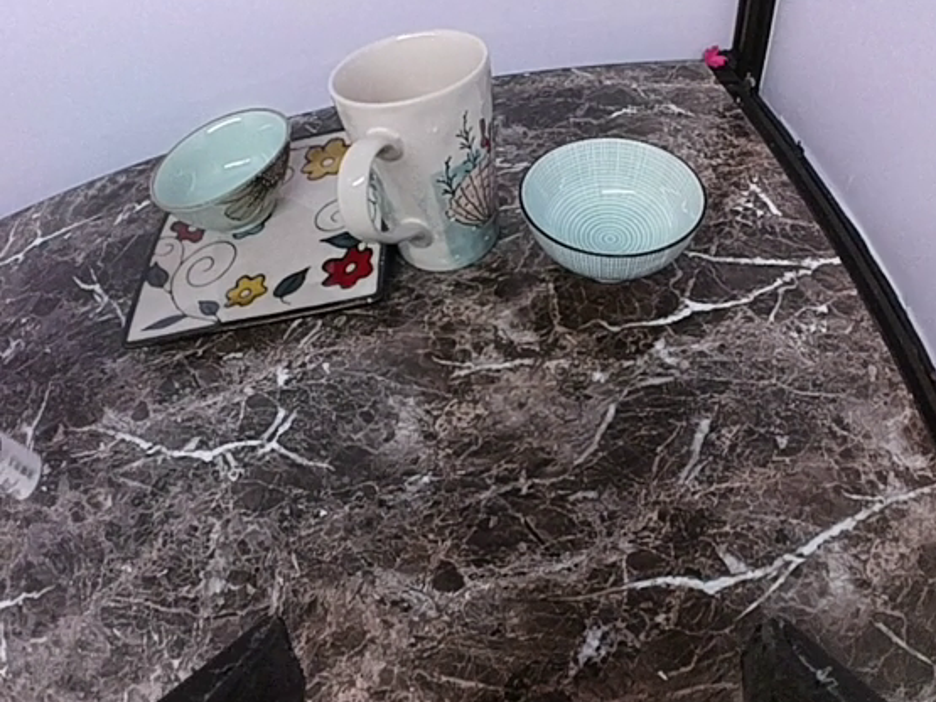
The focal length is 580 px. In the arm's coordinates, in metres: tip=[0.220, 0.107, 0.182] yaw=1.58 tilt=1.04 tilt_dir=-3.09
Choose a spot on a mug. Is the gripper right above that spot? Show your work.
Mug: pixel (414, 147)
Spot straight below the gripper: (554, 689)
Gap right in the picture ≈ -0.065 m
Gap up in the picture ≈ 0.248 m
Picture right, in the arm's axes = (cos(yaw), sin(yaw)) = (cos(1.58), sin(1.58)) = (-0.009, 1.000)
Picture up, in the arm's axes = (-sin(yaw), cos(yaw)) = (-1.000, -0.009)
Move = gap right * picture right + gap up * picture up = -0.065 * (-0.009, 1.000) + 0.248 * (-1.000, -0.009) = (-0.247, -0.067) m
New position = tip + move = (0.220, 0.107) + (-0.247, -0.067) = (-0.027, 0.040) m
Length of the move = sqrt((-0.247)^2 + (-0.067)^2) = 0.256 m
Lined up (within 0.02 m)? 0.256 >= 0.02, so no
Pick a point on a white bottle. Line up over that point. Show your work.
White bottle: pixel (24, 481)
Spot straight below the gripper: (554, 689)
Gap right in the picture ≈ -0.388 m
Gap up in the picture ≈ 0.094 m
Picture right, in the arm's axes = (cos(yaw), sin(yaw)) = (cos(1.58), sin(1.58)) = (-0.009, 1.000)
Picture up, in the arm's axes = (-sin(yaw), cos(yaw)) = (-1.000, -0.009)
Move = gap right * picture right + gap up * picture up = -0.388 * (-0.009, 1.000) + 0.094 * (-1.000, -0.009) = (-0.091, -0.389) m
New position = tip + move = (0.220, 0.107) + (-0.091, -0.389) = (0.129, -0.282) m
Length of the move = sqrt((-0.091)^2 + (-0.389)^2) = 0.400 m
Lined up before moving (within 0.02 m)? 0.400 >= 0.02, so no
